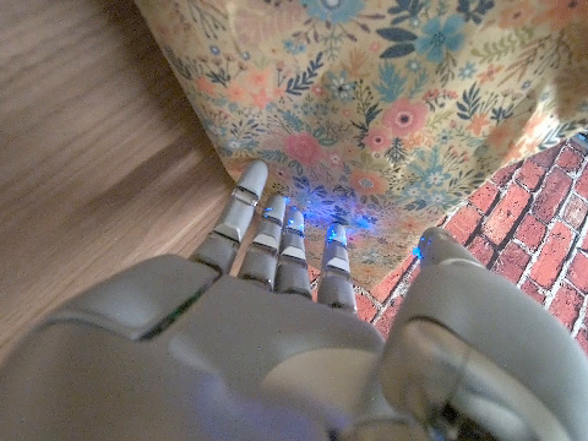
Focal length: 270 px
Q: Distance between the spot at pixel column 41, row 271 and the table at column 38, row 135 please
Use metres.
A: roughly 0.083 m
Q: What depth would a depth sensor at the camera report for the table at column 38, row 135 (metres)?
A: roughly 0.138 m
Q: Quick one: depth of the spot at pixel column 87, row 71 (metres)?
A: roughly 0.136 m
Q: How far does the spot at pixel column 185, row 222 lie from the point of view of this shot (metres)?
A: roughly 0.249 m
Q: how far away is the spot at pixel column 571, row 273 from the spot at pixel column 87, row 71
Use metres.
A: roughly 0.875 m
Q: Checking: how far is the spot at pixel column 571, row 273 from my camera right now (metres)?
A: roughly 0.564 m
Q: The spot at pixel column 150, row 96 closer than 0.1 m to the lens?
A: no
